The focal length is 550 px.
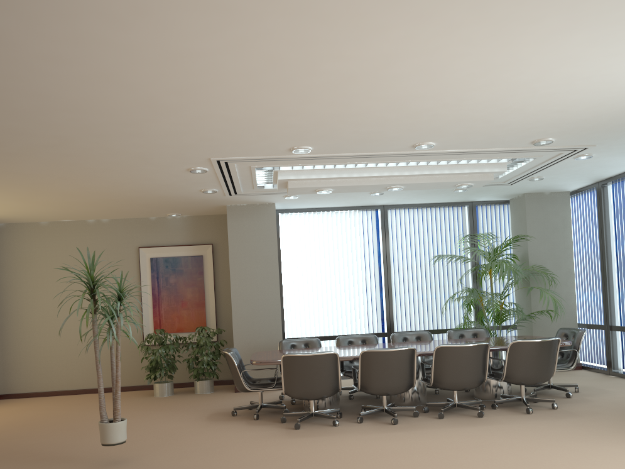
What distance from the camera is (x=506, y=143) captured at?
6238mm

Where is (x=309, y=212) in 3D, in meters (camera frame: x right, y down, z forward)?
(-0.04, -0.39, 9.88)

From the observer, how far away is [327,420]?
6369 mm

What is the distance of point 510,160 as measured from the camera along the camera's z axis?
7.17 meters

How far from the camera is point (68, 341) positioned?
375 inches

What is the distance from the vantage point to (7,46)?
3.44 metres

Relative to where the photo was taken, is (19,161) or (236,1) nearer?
(236,1)

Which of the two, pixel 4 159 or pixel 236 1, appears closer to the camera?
pixel 236 1

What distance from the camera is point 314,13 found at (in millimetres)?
3259

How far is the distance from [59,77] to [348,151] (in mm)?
3129

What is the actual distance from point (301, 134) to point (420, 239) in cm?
510

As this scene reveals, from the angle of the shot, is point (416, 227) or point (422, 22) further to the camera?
point (416, 227)

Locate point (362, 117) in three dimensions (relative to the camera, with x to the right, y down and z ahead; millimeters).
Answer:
(449, -1039, 5095)

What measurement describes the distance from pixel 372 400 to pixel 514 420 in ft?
6.90

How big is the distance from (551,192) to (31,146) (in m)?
7.91

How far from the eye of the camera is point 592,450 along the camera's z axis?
4.64 metres

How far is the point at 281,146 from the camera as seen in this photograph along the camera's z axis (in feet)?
19.3

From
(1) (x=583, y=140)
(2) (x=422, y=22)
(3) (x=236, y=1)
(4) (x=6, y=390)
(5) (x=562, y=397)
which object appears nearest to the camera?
(3) (x=236, y=1)

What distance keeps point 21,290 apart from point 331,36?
8.24m

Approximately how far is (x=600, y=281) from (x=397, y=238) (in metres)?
3.38

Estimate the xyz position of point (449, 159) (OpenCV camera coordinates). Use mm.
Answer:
(1655, -898, 6831)

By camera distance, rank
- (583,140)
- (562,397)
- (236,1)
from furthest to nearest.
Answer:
(562,397)
(583,140)
(236,1)

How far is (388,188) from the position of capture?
739 centimetres
